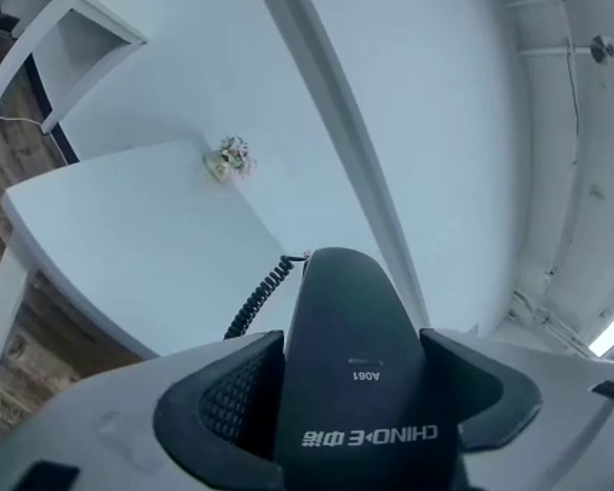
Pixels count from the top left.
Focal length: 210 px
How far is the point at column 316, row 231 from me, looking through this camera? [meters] Its depth is about 1.339 meters.
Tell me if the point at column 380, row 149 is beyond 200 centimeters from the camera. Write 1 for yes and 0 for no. 0
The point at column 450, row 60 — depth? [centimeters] 80.2 centimeters from the camera.
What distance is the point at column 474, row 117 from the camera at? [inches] Around 39.2 inches.
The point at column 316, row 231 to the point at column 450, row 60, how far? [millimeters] Somewhere around 1336 millimeters.
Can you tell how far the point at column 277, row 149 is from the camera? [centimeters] Estimated at 106.1 centimeters.
